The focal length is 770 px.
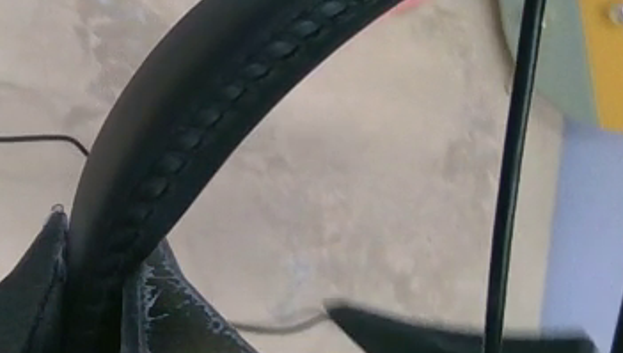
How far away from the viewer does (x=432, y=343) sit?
422 millimetres

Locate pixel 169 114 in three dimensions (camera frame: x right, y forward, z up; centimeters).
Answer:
(-1.8, 9.3, 0.8)

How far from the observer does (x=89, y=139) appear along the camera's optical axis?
1.728 ft

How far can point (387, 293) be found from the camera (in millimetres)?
740

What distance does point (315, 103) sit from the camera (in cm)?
66.5

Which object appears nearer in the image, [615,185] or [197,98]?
[197,98]

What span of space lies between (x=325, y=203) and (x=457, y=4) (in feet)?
0.821

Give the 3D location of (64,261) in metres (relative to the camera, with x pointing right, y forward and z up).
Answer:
(-0.037, 0.111, -0.013)

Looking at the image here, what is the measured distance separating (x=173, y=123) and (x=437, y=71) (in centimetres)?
69.1

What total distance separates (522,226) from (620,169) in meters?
0.130

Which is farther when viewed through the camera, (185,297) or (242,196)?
(242,196)

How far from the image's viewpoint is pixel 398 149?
2.411 ft

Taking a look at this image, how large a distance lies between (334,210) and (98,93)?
24.8 cm

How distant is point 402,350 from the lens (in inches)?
17.09

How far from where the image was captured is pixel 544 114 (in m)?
0.879

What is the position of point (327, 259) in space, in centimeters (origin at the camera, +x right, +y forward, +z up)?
(1.0, 68.8, -7.1)

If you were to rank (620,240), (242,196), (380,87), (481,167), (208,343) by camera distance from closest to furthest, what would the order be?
(208,343) < (242,196) < (380,87) < (481,167) < (620,240)

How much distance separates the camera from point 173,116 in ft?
0.306

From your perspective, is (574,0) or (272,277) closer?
(272,277)

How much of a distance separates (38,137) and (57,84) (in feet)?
0.131

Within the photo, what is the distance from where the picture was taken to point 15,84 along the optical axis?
0.487m

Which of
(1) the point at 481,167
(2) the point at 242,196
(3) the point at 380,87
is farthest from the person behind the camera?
(1) the point at 481,167

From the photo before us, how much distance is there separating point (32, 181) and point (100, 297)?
43.6 cm
